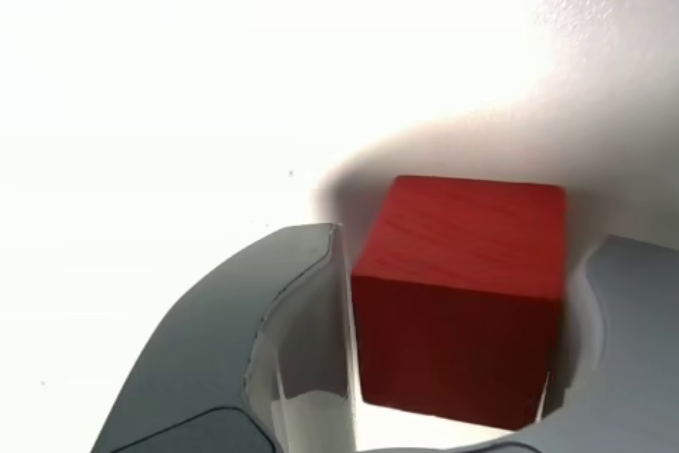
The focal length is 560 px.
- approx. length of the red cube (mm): 54
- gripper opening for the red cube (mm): 38
